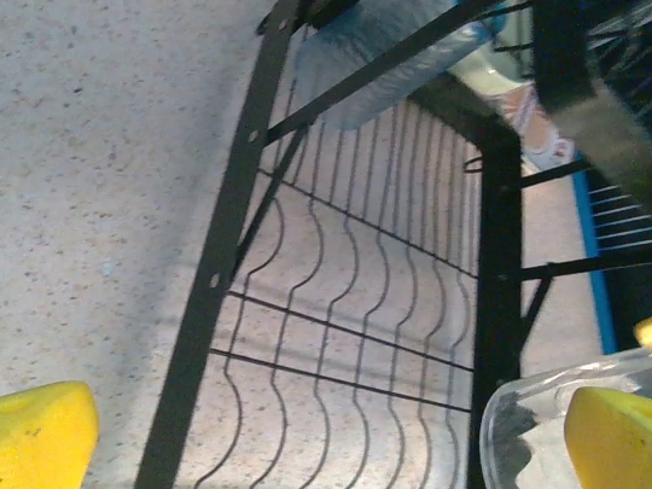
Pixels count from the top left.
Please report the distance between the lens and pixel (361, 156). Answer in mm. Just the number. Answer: 430
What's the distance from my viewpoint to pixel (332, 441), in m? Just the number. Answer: 0.352
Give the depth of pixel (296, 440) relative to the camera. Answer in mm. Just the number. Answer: 333
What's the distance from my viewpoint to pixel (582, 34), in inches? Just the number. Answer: 5.4
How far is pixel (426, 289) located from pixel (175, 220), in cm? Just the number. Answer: 24.7
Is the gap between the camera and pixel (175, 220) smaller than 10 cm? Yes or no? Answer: No
